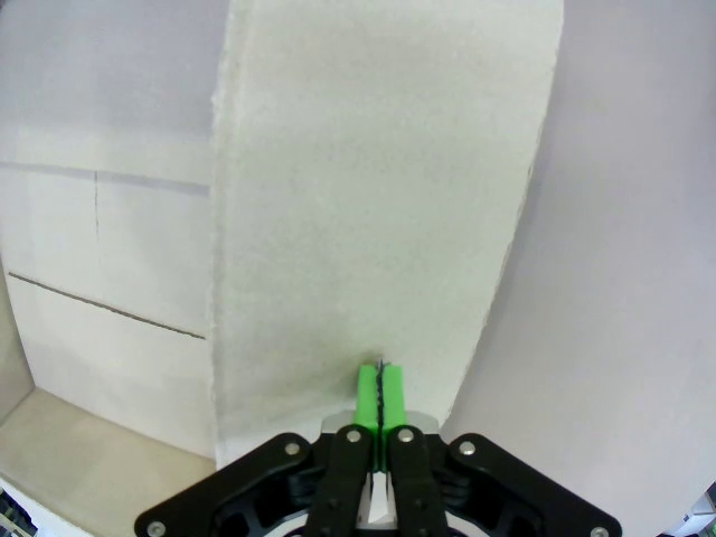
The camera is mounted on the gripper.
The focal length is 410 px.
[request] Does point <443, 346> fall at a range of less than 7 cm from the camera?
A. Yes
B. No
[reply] B
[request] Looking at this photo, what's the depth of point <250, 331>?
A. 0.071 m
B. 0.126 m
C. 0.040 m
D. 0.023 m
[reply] B
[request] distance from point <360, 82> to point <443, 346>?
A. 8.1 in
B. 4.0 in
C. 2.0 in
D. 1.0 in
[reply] B
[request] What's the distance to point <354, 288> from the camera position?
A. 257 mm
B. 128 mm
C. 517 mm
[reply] B
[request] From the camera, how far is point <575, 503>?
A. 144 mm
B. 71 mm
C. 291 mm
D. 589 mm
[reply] B
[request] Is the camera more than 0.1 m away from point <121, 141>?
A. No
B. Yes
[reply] B
